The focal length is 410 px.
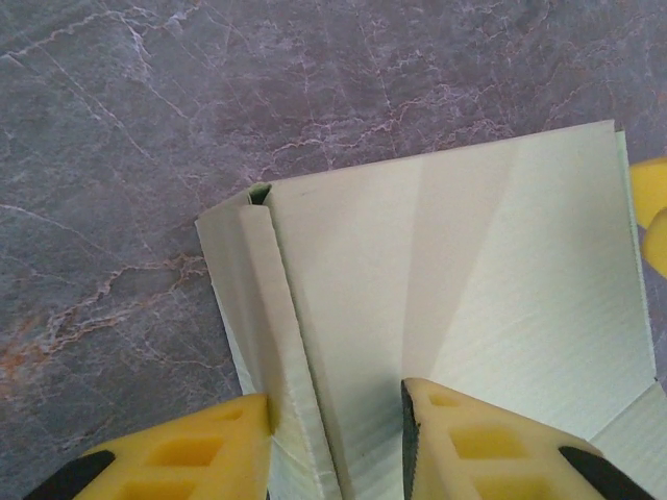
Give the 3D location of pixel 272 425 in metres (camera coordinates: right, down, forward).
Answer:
(-0.012, 0.038, 0.089)

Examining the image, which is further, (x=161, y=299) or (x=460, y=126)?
(x=460, y=126)

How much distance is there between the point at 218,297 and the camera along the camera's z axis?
4.31 inches

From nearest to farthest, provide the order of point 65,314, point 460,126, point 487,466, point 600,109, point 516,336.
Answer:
point 487,466 < point 65,314 < point 516,336 < point 460,126 < point 600,109

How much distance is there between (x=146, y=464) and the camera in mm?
63

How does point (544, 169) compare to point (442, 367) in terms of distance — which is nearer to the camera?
point (442, 367)

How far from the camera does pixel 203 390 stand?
110 mm

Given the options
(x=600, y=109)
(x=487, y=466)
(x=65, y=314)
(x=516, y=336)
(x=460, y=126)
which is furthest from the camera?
(x=600, y=109)

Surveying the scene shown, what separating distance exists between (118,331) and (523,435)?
0.294 ft

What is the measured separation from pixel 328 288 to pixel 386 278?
1.5 centimetres

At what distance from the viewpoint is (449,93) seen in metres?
0.16

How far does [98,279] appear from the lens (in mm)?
97

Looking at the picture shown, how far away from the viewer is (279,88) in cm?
12.3

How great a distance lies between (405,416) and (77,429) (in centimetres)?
7.5

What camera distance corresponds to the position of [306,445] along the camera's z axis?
0.260 ft

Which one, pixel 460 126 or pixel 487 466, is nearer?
pixel 487 466

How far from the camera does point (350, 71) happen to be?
137 mm

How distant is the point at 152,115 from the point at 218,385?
7.4 centimetres

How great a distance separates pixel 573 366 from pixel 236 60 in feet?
0.46

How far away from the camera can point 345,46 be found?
0.14m

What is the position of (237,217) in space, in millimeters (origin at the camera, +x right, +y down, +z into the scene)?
(-17, -6, 77)

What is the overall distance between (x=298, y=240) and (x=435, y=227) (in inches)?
1.47

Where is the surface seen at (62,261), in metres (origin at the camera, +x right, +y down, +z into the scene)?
(-0.061, 0.003, 0.093)
